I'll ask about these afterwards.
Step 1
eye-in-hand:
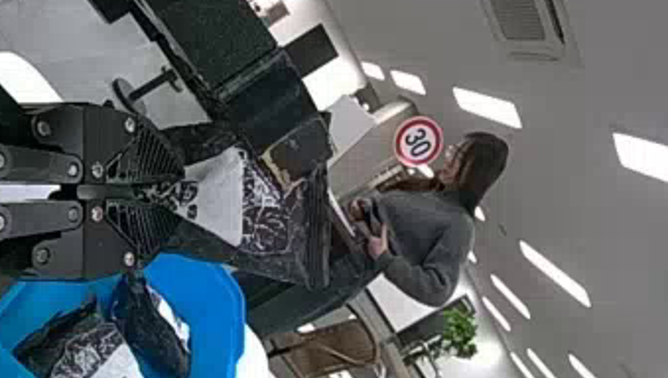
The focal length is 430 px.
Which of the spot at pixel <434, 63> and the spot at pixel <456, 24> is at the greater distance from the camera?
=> The spot at pixel <434, 63>
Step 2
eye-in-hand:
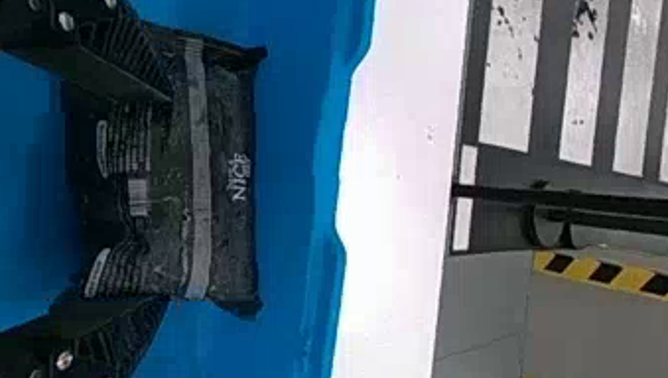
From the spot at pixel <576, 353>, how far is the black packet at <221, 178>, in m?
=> Around 2.20 meters
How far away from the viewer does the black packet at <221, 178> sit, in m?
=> Around 0.19 meters
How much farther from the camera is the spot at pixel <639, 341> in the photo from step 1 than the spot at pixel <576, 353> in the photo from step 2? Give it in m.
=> 2.01 meters
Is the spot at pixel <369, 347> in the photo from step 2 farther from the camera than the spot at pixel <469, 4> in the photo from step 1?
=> No
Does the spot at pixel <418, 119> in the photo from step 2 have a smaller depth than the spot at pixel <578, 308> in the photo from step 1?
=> Yes
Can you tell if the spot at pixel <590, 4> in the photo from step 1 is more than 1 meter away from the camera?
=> Yes
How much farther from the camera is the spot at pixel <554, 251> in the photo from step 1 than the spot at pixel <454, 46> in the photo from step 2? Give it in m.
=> 4.10 meters
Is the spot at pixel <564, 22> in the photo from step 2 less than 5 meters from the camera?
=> Yes
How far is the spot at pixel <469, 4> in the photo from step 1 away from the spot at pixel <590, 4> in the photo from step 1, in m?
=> Around 1.20 meters
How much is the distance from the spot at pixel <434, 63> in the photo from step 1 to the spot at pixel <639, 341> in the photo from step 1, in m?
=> Around 3.27 meters
